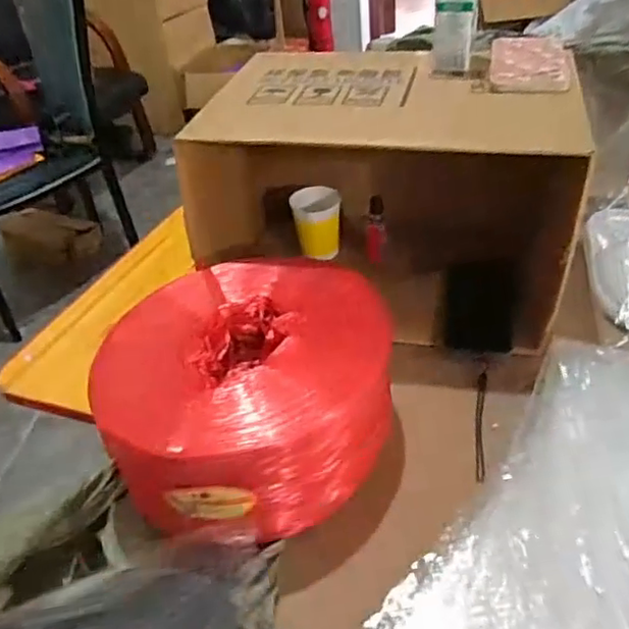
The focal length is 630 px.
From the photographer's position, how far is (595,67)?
3.973ft

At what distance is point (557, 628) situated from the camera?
1.399 feet

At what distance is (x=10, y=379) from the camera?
0.801 metres

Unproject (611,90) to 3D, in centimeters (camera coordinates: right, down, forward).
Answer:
(55.9, -42.1, 120.5)

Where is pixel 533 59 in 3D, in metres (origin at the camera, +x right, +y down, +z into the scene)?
(0.252, -0.292, 0.739)

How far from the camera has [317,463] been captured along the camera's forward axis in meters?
0.576

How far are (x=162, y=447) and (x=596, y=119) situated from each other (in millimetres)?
1134

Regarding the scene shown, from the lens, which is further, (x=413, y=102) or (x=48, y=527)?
(x=413, y=102)

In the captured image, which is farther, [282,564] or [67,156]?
[67,156]

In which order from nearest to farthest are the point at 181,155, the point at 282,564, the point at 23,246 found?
the point at 282,564 < the point at 181,155 < the point at 23,246

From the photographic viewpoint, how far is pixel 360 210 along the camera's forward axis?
937 millimetres

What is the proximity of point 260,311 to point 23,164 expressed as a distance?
1788 mm

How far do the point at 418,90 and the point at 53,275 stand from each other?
222.2 centimetres

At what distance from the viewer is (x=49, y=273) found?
259.4 centimetres

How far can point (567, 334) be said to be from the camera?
0.763 meters

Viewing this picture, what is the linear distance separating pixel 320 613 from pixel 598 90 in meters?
1.073

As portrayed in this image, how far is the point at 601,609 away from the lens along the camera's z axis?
16.99 inches

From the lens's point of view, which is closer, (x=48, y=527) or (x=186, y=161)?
(x=48, y=527)

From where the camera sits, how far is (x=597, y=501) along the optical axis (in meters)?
0.508

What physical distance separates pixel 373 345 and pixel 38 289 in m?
2.331

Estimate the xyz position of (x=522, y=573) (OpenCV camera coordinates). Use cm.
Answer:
(15.4, 19.2, 45.3)

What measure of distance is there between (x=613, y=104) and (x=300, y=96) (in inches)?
30.42

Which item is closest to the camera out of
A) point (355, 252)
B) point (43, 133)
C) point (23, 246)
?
point (355, 252)
